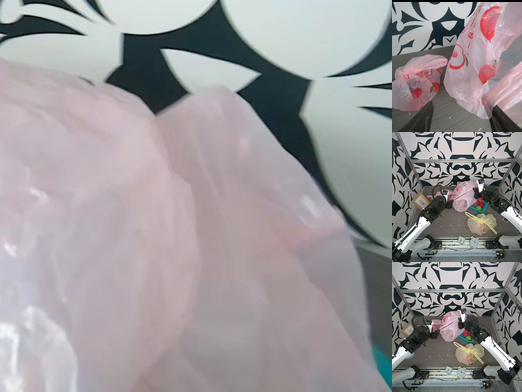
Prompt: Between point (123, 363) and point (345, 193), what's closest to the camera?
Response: Point (123, 363) is in front.

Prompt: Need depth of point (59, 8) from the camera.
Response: Its depth is about 58.5 cm.

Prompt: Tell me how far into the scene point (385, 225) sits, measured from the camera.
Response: Approximately 64.6 cm.

